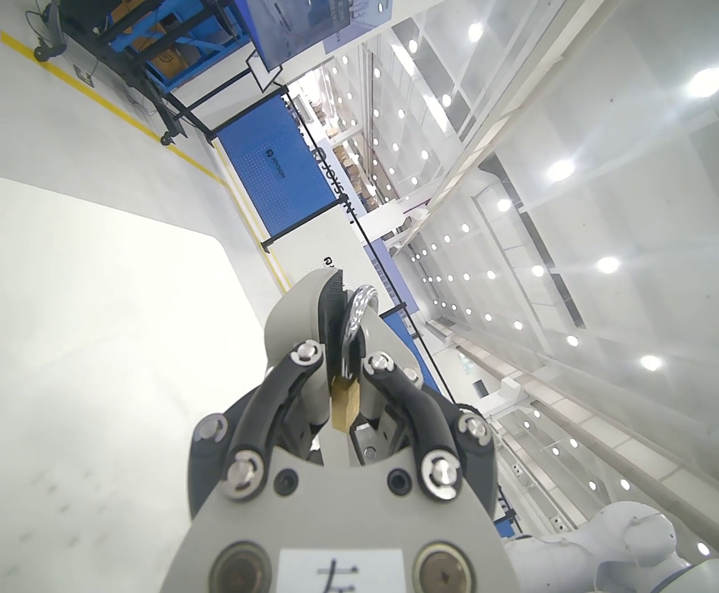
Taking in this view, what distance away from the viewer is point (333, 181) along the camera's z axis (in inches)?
116.43

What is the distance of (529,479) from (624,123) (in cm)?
602.1

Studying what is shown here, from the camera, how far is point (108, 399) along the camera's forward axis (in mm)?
247

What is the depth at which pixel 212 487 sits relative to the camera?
6.1cm

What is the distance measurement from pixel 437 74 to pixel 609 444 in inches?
241.62

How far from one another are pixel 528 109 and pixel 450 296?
14.202ft

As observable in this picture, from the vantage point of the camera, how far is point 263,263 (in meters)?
2.871

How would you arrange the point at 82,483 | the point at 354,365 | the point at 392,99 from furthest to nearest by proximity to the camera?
the point at 392,99, the point at 82,483, the point at 354,365

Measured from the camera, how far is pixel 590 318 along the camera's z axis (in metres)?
3.670

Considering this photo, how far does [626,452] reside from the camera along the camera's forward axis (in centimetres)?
342.1

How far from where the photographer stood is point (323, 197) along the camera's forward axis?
2.965 m

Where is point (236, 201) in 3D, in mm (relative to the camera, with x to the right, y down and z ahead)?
(-1240, -1043, 2919)

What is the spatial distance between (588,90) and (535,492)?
645.1 cm

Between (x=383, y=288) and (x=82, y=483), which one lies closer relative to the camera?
(x=82, y=483)

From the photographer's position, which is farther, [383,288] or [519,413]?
[519,413]

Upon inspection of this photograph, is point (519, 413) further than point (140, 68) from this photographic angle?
Yes

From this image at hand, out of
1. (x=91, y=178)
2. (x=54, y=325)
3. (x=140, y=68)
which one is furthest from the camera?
(x=140, y=68)

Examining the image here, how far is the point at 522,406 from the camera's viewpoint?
5.369 meters

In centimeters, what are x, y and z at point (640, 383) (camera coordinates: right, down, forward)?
(391.6, 116.5, 329.4)

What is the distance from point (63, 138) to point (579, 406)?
21.944 ft

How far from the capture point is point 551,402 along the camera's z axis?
465.6cm

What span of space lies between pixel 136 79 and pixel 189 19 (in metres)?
0.549

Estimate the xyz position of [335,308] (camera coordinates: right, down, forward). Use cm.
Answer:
(-0.6, 0.5, 11.7)
